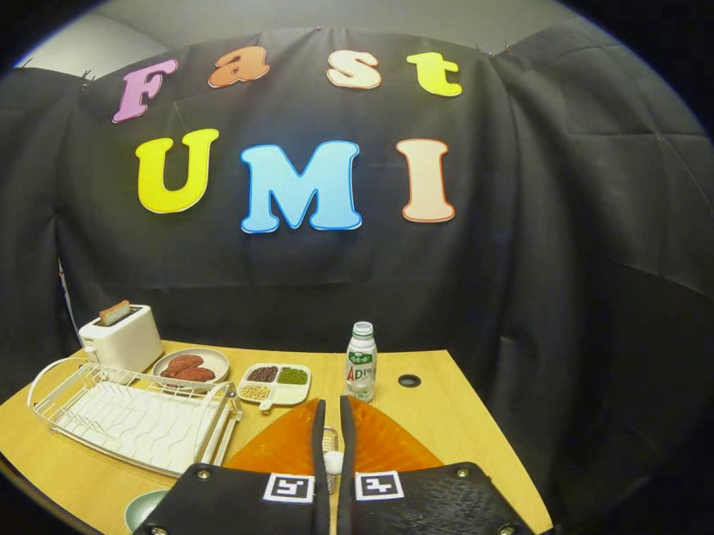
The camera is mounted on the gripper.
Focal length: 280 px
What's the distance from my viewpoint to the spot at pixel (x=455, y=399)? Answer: ~52.6 centimeters
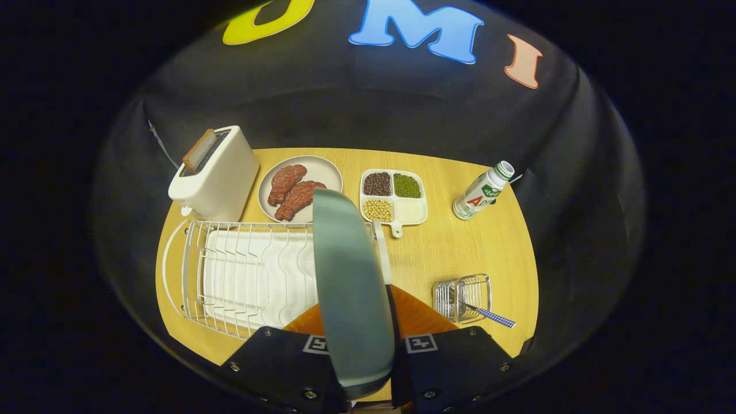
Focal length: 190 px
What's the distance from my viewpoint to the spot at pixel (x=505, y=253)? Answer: ~40.5 centimeters
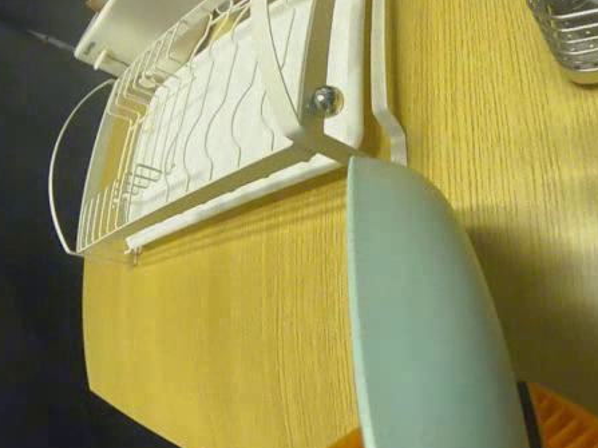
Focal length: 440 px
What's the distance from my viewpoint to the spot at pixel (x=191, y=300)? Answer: ~41.5 centimeters
